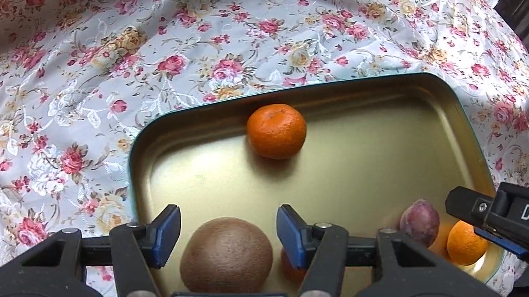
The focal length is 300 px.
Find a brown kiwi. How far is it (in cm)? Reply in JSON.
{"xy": [228, 257], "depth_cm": 15.3}
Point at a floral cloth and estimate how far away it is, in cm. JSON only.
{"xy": [71, 13], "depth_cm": 27.0}
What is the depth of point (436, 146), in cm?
23.6
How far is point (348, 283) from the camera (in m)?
0.184
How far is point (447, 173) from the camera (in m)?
0.226
